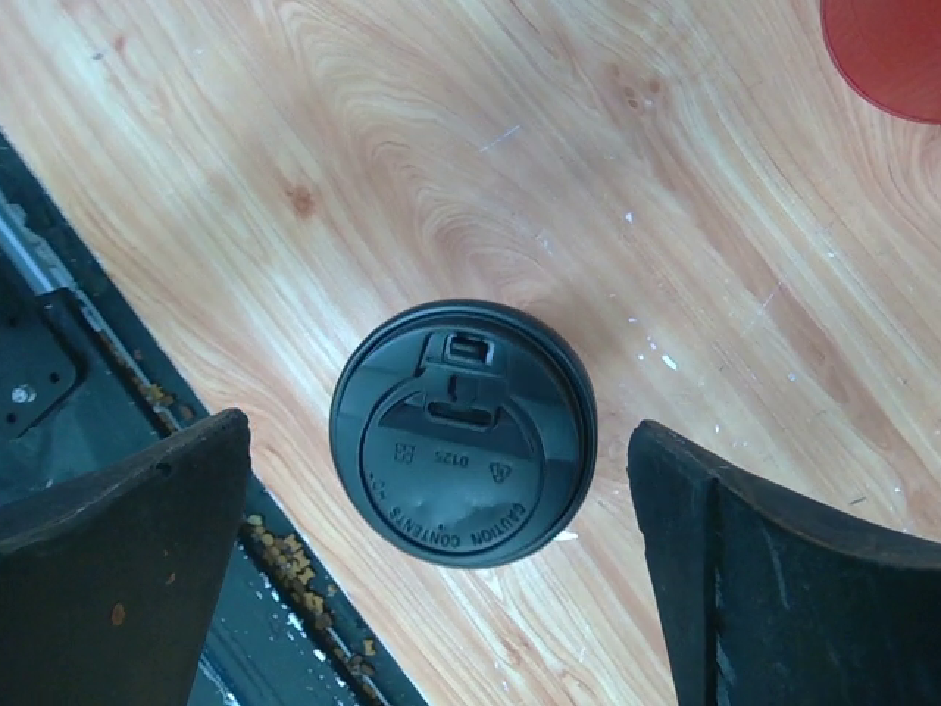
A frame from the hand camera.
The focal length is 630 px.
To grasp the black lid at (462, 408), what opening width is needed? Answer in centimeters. 8.3 centimeters.
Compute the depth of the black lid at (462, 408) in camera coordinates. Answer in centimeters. 19.3 centimeters.
